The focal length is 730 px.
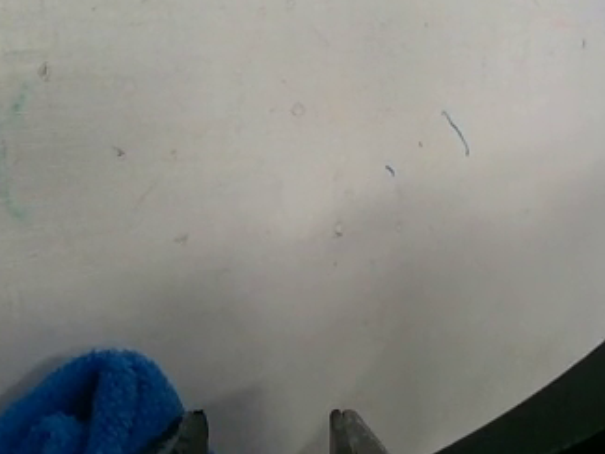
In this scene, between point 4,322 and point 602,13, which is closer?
point 4,322

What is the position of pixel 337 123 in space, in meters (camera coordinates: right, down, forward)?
(0.010, -0.027, 0.199)

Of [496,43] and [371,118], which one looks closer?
[371,118]

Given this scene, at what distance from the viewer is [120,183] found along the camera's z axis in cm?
14.4

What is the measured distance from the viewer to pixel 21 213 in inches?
5.02

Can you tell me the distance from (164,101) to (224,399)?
69 mm

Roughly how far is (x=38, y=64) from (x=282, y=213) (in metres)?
0.071

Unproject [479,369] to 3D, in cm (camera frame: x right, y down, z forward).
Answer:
(7.0, 5.6, 28.1)

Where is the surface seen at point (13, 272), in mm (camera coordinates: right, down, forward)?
(-50, 8, 127)

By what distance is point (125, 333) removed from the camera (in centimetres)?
14.6

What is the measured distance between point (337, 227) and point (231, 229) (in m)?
0.042

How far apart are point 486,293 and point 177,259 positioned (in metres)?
0.160

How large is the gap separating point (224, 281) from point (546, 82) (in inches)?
8.09

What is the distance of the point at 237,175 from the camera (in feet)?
0.556

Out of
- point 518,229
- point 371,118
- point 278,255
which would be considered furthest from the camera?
point 518,229

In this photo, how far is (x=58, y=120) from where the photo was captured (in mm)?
133

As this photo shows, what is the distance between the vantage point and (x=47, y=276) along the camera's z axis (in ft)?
0.432

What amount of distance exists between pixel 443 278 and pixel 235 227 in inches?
4.17

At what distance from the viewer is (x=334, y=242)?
200mm

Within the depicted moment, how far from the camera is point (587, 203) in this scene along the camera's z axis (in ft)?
1.209

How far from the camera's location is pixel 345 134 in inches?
7.95

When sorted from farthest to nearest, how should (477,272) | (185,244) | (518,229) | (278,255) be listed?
(518,229) > (477,272) > (278,255) > (185,244)
